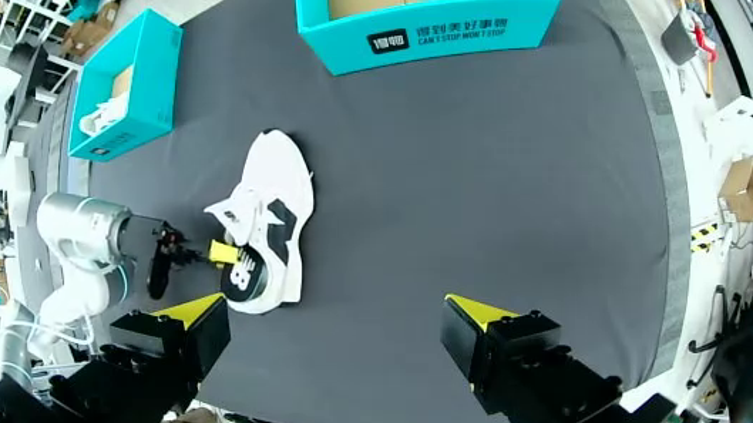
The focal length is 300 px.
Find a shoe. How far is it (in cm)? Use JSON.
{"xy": [265, 214], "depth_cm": 41.8}
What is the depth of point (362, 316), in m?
0.443
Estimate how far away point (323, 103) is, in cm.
49.1
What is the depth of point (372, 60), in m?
0.442
